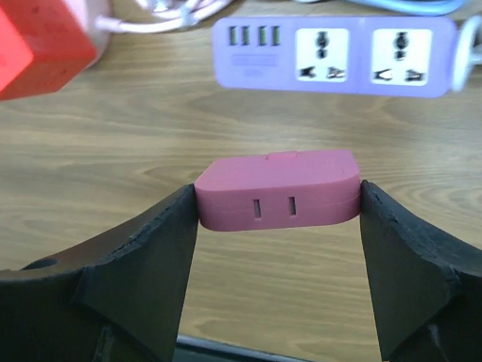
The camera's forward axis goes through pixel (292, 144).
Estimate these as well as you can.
From the gripper camera's point of view, where exactly is the purple power strip? Please answer with x, y, z in inches using the axes x right, y down, z forward. -> (2.2, -2.2, 9.1)
Please provide the camera-relative position of the dark pink plug adapter as an (x, y, z) triple in inches, using the convention x right, y down, z forward. -> (0.0, 0.6, 5.3)
Camera-frame coordinates of the red cube socket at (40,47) (x right, y down, z forward), in inches? -> (-6.4, -2.5, 9.4)
